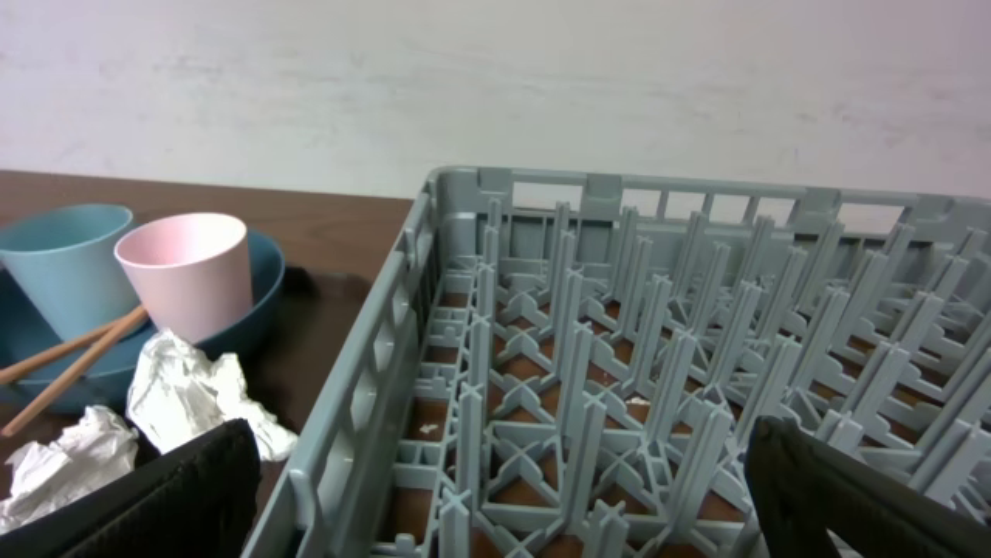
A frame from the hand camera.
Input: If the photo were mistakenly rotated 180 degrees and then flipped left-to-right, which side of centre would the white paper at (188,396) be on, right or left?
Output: Left.
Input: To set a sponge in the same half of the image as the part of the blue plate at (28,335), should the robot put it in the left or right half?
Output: Left.
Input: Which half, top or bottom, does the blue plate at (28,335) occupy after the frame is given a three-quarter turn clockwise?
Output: Bottom.
